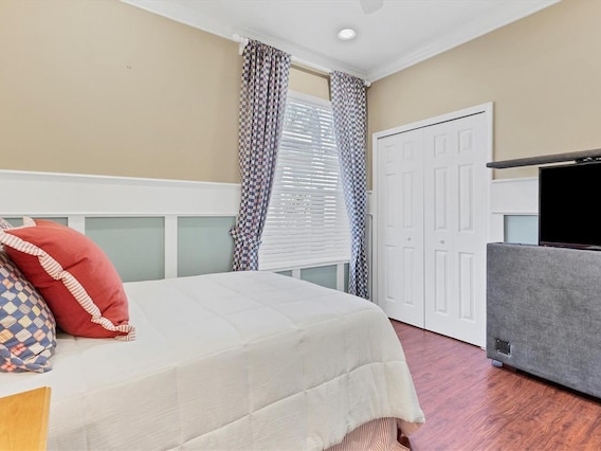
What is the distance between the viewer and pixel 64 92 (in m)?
2.23

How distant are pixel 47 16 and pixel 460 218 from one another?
3.36m

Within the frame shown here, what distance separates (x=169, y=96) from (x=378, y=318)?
87.5 inches

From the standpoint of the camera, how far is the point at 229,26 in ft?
9.19

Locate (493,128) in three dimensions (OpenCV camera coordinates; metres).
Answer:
(1.58, -0.79, 2.71)

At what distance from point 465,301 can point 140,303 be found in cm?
259

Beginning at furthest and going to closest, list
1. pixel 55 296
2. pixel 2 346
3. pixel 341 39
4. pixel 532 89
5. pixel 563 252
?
pixel 341 39 → pixel 532 89 → pixel 563 252 → pixel 55 296 → pixel 2 346

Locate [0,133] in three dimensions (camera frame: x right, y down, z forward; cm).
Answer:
(-178, -54, 205)

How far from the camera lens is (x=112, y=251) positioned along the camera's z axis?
93.8 inches

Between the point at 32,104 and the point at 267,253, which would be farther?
the point at 267,253

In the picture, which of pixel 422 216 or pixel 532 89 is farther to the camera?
pixel 422 216

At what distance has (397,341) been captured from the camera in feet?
5.10

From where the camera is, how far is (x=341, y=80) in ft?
11.4

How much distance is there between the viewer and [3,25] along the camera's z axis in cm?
205

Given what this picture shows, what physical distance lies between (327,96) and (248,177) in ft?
4.37

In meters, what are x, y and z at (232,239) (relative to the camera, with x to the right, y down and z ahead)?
(-0.58, 0.12, 2.89)

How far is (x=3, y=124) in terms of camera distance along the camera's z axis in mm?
2058

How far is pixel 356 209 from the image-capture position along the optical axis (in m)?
3.58

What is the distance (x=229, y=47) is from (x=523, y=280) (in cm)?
289

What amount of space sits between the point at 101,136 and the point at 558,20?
131 inches

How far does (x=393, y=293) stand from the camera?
11.8 feet

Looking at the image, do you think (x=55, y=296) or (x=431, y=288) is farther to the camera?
(x=431, y=288)

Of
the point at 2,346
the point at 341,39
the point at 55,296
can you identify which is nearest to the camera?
the point at 2,346
